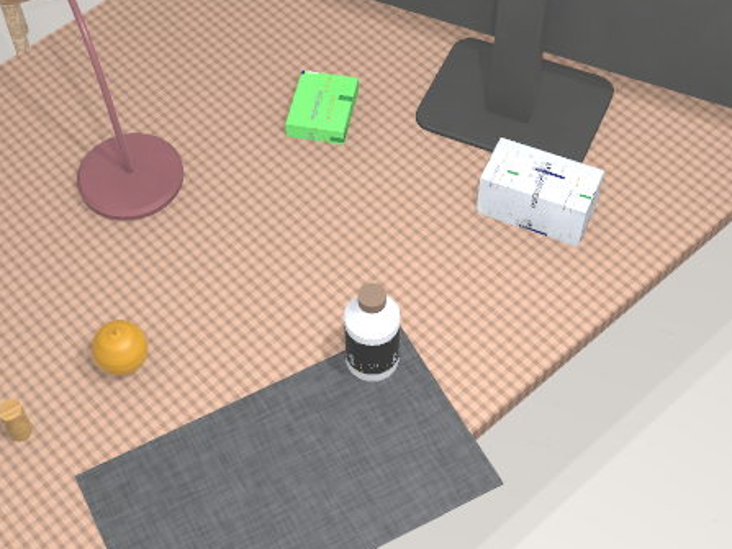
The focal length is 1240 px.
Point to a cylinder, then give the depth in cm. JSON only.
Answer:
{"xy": [15, 420], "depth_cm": 130.7}

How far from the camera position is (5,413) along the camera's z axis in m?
1.306

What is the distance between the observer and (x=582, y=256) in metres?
1.477

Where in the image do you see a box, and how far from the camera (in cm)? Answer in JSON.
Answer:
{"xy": [539, 190], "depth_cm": 144.5}

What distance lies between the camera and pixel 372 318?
1298mm

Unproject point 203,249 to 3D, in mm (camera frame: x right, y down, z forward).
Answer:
(-195, -30, 1487)

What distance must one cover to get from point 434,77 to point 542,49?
0.179 m

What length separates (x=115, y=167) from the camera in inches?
60.46

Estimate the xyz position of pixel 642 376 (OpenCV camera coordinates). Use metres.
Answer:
(0.500, 0.184, 2.273)

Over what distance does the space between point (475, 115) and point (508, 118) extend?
41mm

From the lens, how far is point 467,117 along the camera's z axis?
158.7cm

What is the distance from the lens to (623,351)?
2.303 metres

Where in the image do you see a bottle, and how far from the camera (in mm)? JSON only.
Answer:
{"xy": [372, 333], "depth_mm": 1305}

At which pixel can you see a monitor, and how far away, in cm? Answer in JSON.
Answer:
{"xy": [573, 0], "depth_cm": 142.5}

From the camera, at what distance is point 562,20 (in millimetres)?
1456

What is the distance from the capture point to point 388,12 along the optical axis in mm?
1707
